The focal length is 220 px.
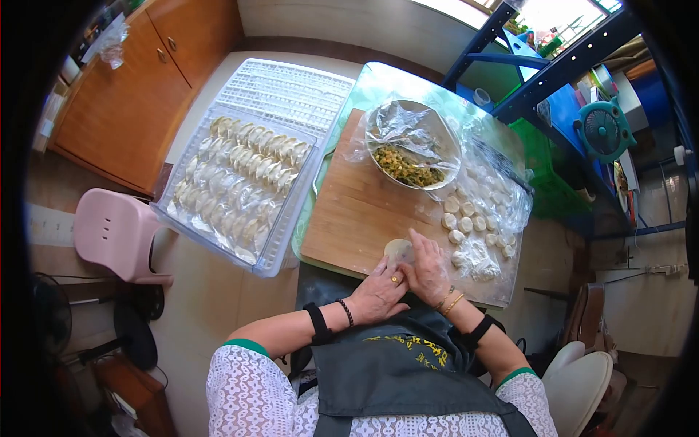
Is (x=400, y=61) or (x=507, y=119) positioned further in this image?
(x=400, y=61)

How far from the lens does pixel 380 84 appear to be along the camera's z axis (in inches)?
20.37

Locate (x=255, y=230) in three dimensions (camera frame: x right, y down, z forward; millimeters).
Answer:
(-257, 4, 496)

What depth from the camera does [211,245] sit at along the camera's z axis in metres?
0.430

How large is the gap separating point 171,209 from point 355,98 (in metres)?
0.588

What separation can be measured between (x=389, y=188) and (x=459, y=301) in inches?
10.41

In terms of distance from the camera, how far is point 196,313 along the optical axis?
78.8 centimetres

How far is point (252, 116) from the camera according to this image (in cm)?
54.2

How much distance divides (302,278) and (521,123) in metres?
1.196

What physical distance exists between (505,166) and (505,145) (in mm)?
94

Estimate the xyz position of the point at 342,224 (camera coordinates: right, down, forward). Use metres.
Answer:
(-0.039, -0.009, 0.438)

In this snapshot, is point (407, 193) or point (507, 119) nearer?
point (407, 193)

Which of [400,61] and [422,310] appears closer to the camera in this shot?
[422,310]

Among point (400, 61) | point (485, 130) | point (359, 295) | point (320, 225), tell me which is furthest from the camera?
point (400, 61)

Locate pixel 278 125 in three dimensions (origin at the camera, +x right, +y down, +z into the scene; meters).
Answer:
(-0.236, -0.293, 0.552)

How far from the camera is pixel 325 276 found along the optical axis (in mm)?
455

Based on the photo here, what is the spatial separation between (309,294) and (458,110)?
0.644 m

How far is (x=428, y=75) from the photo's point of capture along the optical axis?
107.6 centimetres

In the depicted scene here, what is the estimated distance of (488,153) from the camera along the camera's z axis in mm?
544

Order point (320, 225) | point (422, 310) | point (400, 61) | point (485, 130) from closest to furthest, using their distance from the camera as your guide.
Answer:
point (320, 225), point (422, 310), point (485, 130), point (400, 61)

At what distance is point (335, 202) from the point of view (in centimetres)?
43.8

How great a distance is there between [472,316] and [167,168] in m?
1.350

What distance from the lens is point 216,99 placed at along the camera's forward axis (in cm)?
52.3
